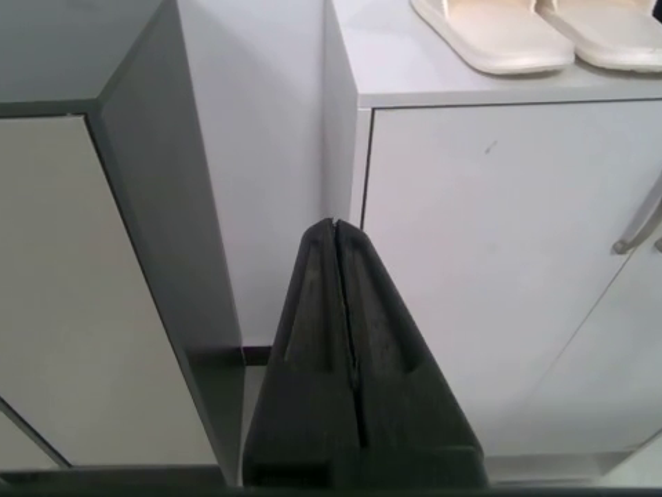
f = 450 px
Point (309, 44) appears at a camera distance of 42.0 cm.
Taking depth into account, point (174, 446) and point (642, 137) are 54.3 cm apart.
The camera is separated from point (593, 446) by 57.3 cm.
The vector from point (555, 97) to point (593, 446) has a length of 51.2 cm.
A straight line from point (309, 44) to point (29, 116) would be 26.2 cm long.
